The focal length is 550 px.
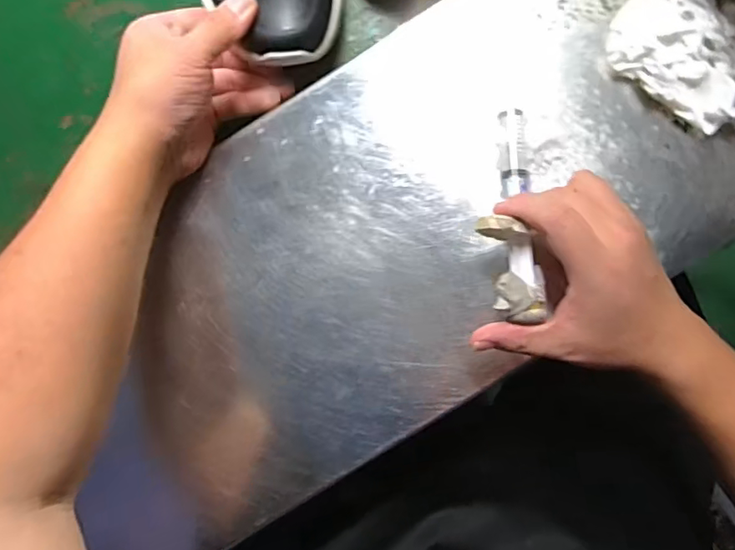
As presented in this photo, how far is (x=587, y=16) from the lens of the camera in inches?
13.79

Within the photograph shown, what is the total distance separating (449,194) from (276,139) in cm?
12.2

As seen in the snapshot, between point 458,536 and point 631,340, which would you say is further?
point 458,536

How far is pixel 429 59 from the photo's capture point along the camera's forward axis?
1.220 ft

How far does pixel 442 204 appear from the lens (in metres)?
0.37

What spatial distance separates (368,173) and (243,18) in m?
0.12

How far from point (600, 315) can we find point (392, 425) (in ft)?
0.52

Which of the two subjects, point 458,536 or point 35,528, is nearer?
point 35,528

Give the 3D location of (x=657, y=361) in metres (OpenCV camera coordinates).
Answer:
(0.168, 0.050, 0.299)

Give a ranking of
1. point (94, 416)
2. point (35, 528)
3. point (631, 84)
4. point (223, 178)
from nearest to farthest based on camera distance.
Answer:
point (35, 528)
point (94, 416)
point (631, 84)
point (223, 178)

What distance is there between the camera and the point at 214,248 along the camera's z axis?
0.39m

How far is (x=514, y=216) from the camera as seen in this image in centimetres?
29.2

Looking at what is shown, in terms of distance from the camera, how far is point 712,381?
11.83 inches

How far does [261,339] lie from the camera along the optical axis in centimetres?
38.3

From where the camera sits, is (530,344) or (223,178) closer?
(530,344)

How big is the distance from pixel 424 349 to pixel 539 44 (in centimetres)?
21.7

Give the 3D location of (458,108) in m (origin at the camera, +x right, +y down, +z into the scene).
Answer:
(0.062, -0.112, 0.367)

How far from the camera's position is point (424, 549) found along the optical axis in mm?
366

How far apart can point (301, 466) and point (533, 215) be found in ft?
0.75

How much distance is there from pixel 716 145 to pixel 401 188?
20.8 centimetres

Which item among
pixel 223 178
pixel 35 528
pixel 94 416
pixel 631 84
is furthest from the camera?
pixel 223 178

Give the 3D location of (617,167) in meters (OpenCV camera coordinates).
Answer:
(0.166, -0.071, 0.348)

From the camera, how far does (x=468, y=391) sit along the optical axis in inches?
14.32
